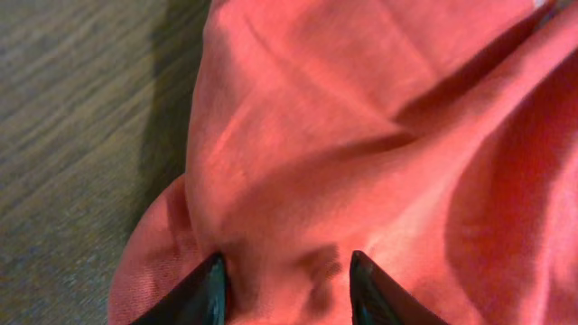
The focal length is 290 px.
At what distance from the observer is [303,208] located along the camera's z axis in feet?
0.305

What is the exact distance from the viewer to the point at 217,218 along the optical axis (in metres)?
0.093

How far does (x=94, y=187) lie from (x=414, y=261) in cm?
13.4

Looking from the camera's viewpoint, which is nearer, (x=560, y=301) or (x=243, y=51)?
(x=243, y=51)

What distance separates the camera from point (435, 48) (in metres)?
0.112

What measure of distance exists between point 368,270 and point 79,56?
0.421 feet

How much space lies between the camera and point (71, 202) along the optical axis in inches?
4.48

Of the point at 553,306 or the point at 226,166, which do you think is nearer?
the point at 226,166

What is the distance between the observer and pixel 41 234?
11.2 centimetres

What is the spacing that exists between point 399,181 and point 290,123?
42mm

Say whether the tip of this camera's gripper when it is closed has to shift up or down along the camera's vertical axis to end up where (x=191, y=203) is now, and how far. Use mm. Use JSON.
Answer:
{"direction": "up", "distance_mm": 21}

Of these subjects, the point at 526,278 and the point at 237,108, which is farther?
the point at 526,278

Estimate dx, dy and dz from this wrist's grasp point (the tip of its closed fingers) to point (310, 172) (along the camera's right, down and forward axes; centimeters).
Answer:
(0.8, -3.0, 0.3)

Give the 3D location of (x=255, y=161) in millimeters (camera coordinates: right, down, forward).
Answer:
(-11, -1, 97)

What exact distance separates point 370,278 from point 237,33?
0.277 feet

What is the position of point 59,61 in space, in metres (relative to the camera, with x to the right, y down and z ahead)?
(-0.088, -0.039, 0.111)

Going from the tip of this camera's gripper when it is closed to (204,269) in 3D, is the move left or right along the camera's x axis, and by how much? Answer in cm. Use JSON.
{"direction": "left", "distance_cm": 2.2}

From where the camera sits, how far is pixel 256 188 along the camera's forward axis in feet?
0.315

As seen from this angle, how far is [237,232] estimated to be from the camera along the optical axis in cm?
9.2

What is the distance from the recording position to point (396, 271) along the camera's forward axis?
12.1cm

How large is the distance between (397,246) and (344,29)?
0.088 m

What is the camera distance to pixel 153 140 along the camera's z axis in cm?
11.8

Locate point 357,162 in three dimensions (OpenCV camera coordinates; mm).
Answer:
(23, 0, 101)

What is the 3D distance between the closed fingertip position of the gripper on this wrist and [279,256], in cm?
0.7

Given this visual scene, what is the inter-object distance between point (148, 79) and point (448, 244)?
0.469 feet
